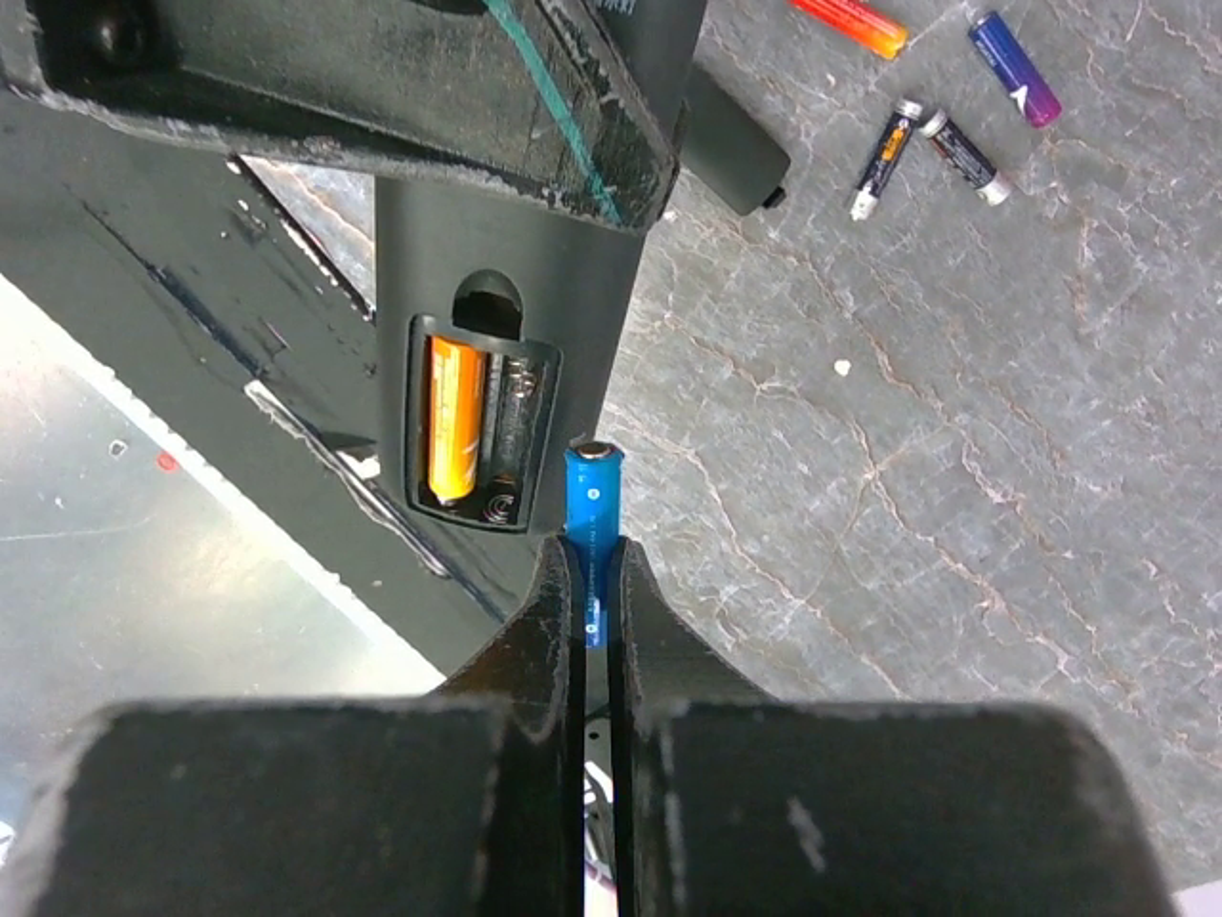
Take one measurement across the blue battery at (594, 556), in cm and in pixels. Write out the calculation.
True size ≈ 3.8 cm
Opposite edges: (594, 442), (594, 646)
Apparent size = 646 - 442 = 204 px
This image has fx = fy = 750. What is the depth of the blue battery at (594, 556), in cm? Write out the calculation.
Distance from the camera = focal length · true size / apparent size = 750 · 3.8 / 204 = 14.0 cm
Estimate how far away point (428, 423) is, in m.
0.149
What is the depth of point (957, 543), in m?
0.361
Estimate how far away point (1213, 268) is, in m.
0.291
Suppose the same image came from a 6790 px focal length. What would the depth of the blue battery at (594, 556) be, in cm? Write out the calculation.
Distance from the camera = focal length · true size / apparent size = 6790 · 3.8 / 204 = 126.5 cm
